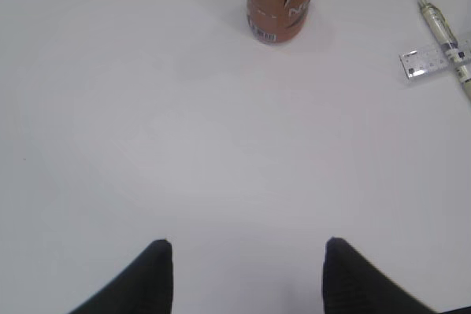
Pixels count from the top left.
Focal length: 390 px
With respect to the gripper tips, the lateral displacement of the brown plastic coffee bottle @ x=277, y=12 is 2.6 centimetres right.
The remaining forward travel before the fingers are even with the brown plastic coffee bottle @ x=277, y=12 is 24.3 centimetres.
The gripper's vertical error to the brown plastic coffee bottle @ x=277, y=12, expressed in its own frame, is 7.5 centimetres up.
